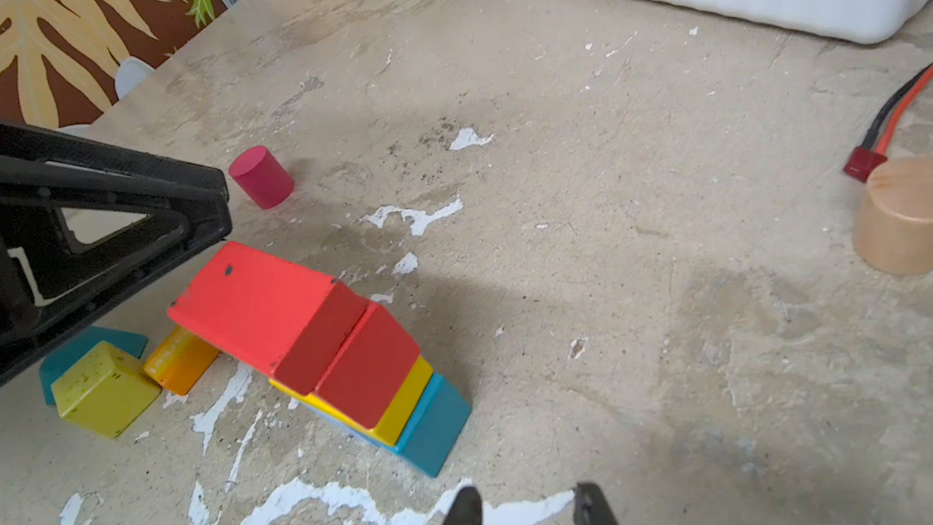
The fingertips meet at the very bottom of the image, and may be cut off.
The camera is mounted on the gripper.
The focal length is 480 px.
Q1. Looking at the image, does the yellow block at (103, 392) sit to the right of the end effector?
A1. no

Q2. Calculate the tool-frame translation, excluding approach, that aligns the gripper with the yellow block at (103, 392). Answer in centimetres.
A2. 20.9 centimetres left; 8.4 centimetres down

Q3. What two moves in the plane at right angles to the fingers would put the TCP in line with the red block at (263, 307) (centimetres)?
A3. 7.4 centimetres left; 0.9 centimetres up

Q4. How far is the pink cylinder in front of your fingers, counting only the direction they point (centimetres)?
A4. approximately 24.9 centimetres

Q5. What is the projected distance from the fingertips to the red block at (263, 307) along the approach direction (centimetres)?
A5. approximately 5.4 centimetres

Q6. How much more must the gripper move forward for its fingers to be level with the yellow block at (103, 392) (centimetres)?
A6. approximately 12.2 centimetres

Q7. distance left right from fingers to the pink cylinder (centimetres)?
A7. 17.7 centimetres left

